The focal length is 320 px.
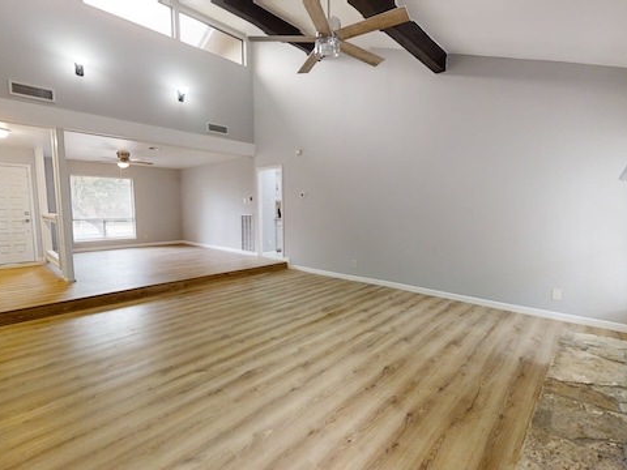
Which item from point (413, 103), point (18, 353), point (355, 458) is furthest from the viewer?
point (413, 103)

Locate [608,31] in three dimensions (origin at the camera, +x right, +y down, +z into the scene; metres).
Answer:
(2.49, -1.72, 2.81)

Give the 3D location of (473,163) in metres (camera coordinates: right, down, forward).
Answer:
(2.10, -0.94, 4.31)

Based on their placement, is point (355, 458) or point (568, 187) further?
point (568, 187)

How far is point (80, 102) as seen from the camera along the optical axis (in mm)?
4497

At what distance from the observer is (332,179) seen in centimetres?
572

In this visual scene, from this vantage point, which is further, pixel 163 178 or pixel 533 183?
pixel 163 178

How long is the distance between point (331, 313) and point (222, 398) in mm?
1935

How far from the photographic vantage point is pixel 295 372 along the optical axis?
2.57 metres

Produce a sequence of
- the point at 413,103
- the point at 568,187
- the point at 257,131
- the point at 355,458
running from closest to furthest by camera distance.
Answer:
the point at 355,458 → the point at 568,187 → the point at 413,103 → the point at 257,131

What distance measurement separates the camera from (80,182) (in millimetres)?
8068

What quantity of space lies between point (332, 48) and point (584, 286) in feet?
12.4

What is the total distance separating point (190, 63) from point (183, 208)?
15.6ft

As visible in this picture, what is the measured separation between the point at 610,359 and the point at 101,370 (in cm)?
399

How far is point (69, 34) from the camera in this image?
435 centimetres

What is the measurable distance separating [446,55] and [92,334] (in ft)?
17.6

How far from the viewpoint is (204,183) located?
28.5 ft

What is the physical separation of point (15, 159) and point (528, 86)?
8.47m

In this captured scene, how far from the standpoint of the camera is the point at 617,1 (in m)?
2.38

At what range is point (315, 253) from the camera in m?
6.15

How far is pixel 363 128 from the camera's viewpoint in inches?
208

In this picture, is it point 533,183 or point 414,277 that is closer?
point 533,183

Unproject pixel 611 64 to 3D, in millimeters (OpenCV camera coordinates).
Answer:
(3051, -1747, 3396)
